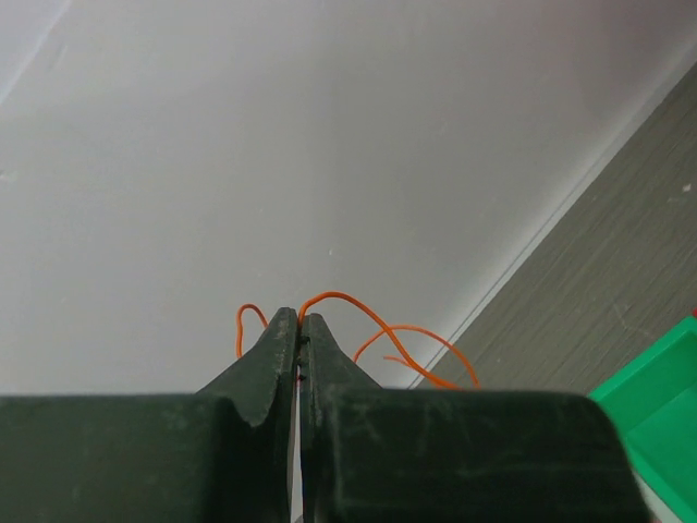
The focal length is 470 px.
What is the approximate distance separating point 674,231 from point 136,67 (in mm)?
582

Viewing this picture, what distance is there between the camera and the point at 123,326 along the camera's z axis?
0.496m

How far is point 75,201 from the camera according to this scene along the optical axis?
432mm

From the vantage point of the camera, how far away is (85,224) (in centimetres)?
44.4

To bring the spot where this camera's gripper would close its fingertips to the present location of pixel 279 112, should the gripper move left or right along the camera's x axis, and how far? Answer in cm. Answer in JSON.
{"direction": "left", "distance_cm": 5.5}

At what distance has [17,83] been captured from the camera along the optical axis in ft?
1.248

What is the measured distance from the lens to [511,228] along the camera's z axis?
0.656 m

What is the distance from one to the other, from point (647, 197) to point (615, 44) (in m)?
0.195

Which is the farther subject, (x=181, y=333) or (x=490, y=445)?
(x=181, y=333)

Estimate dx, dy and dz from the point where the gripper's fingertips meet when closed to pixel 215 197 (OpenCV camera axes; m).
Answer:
(-0.124, -0.086, 0.337)

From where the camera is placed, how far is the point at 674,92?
637 millimetres

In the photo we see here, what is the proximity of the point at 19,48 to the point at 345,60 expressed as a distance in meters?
0.299

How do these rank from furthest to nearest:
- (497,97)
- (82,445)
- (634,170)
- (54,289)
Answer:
(634,170) > (497,97) > (54,289) > (82,445)

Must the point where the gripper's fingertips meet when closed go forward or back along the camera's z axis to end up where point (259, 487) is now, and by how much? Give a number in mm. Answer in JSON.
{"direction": "back", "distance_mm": 93}

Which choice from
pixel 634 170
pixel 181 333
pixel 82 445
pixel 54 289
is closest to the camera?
pixel 82 445

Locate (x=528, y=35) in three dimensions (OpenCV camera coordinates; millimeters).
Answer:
(204, -258, 556)

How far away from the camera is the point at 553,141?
0.628m

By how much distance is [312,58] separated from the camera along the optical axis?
0.471 m

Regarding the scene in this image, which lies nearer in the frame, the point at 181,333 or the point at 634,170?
the point at 181,333

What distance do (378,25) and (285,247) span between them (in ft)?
0.830

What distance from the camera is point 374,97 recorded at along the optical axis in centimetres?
51.2

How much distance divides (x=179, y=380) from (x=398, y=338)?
0.291 meters

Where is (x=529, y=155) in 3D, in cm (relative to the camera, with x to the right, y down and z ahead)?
(22.9, -13.5, 62.1)

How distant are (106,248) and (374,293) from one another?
32.1cm

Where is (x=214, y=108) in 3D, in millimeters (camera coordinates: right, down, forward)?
(-133, -150, 452)

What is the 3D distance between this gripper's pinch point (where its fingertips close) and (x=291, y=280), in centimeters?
41.1

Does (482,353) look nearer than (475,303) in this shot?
Yes
